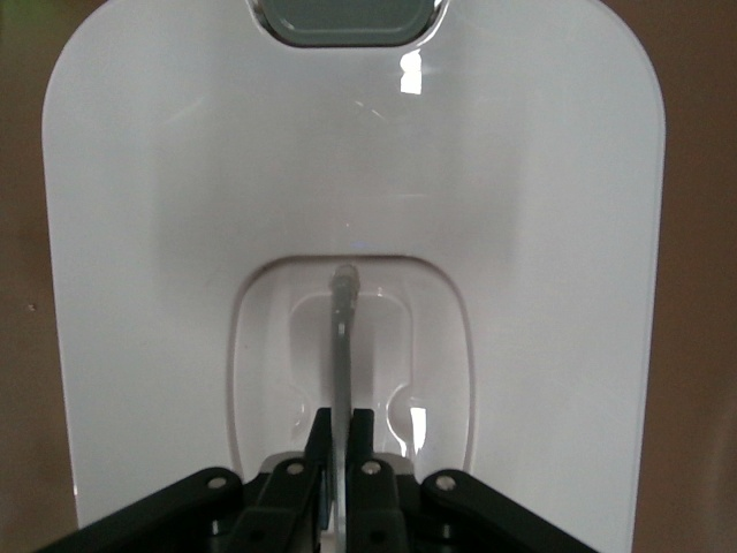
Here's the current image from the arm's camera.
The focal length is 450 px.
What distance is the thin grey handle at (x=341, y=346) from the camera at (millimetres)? 162 mm
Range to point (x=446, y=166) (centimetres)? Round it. 16 cm
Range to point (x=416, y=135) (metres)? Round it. 0.16 m
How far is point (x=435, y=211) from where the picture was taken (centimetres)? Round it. 16 cm
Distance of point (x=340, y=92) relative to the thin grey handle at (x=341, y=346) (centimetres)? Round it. 9 cm
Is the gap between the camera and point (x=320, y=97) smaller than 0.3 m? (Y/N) Y
